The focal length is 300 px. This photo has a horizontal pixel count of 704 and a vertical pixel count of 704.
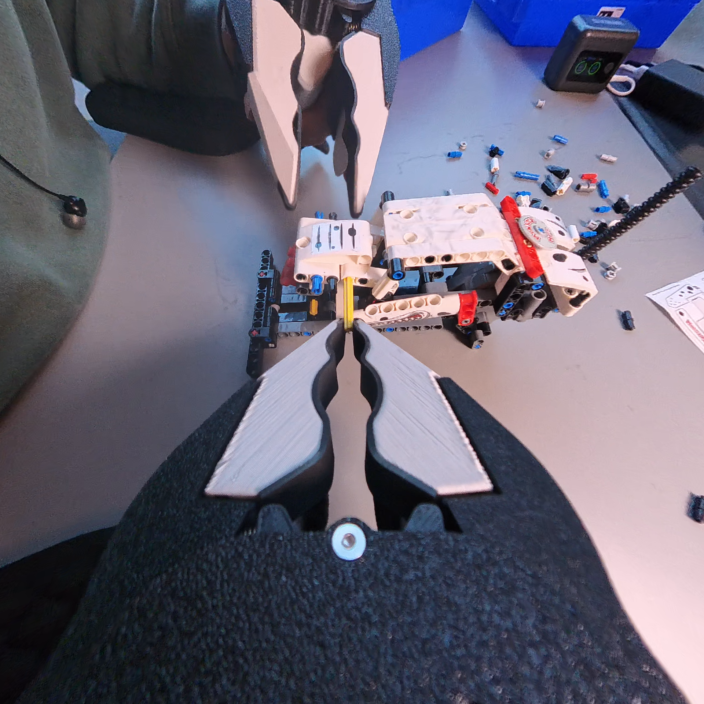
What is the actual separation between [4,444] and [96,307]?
0.310 feet

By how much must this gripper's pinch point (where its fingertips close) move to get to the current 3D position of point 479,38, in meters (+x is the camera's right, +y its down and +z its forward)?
(0.194, -0.466, 0.299)

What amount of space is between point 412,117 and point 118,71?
0.983 feet

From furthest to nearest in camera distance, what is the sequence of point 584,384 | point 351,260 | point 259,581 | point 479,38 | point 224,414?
point 479,38, point 584,384, point 351,260, point 224,414, point 259,581

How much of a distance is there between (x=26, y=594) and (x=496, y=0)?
2.614 feet

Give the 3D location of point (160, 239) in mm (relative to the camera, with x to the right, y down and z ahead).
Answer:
(-155, -91, 239)

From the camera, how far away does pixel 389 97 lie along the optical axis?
0.574ft

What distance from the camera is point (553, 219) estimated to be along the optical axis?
0.16m

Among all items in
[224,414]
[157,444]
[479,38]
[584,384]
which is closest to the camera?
[224,414]

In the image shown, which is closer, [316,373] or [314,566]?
[314,566]

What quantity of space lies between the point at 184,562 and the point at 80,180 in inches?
12.65

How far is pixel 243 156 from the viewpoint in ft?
0.96

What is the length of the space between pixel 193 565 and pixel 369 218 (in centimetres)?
27.1

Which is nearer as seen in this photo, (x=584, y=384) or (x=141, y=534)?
(x=141, y=534)

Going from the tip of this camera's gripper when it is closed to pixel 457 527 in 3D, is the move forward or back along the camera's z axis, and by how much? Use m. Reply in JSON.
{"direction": "back", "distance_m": 0.094}

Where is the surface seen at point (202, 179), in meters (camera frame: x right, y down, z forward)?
(-0.138, -0.160, 0.273)

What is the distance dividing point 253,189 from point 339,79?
0.13m

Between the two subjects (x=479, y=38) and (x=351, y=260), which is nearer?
(x=351, y=260)

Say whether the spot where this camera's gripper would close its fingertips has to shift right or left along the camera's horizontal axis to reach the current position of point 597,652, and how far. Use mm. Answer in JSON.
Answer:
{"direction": "right", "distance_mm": 33}

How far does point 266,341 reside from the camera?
0.19 metres

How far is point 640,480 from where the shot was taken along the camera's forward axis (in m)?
0.18

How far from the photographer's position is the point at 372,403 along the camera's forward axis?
0.347 feet

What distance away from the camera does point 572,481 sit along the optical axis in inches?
7.00

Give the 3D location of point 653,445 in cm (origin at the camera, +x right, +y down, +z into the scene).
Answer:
(19.5, 6.0, 19.1)

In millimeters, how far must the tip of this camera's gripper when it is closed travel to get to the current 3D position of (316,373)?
60

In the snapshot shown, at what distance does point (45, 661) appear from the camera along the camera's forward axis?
0.378ft

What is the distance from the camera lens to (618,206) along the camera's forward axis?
11.41 inches
